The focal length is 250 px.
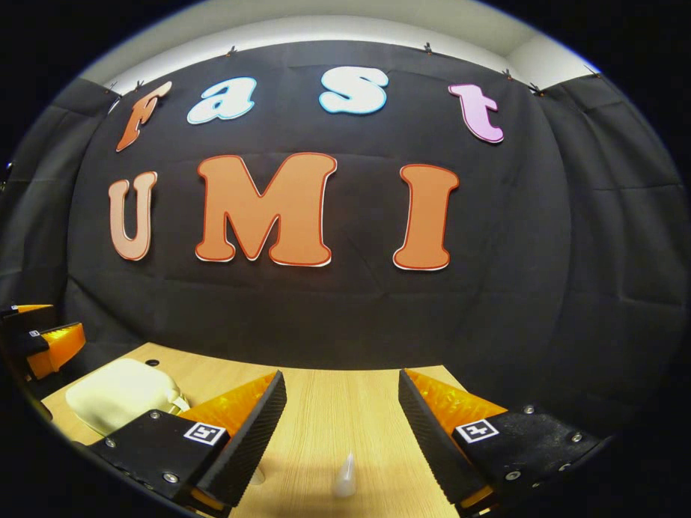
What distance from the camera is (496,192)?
58.4 centimetres

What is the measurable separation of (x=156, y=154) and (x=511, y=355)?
1.33m

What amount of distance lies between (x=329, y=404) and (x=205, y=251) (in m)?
0.55

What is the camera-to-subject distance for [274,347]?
62.9 centimetres

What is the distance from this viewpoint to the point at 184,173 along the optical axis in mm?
513

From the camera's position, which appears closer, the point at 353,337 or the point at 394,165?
the point at 394,165

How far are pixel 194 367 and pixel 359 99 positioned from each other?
1.01 m

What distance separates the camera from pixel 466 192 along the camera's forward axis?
0.58 meters

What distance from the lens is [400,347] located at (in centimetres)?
64.4

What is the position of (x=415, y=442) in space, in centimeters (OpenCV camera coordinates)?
(14.9, 42.2, 33.6)

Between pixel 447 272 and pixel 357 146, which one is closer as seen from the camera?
pixel 357 146

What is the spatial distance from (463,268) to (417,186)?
0.28m

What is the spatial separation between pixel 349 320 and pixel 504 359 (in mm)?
553

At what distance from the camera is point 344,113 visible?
519 mm

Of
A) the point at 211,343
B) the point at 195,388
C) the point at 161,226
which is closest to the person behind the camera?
the point at 195,388

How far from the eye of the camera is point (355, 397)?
517 millimetres

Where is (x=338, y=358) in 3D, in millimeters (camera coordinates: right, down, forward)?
(-20, 326, 642)

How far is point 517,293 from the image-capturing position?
594mm

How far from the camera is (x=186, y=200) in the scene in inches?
20.83

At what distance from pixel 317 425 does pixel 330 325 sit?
0.30 meters

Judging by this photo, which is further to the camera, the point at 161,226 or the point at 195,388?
the point at 161,226

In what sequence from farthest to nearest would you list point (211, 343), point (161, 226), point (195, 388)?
point (211, 343) → point (161, 226) → point (195, 388)

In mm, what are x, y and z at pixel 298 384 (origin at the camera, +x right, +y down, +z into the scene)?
(-128, 391, 570)
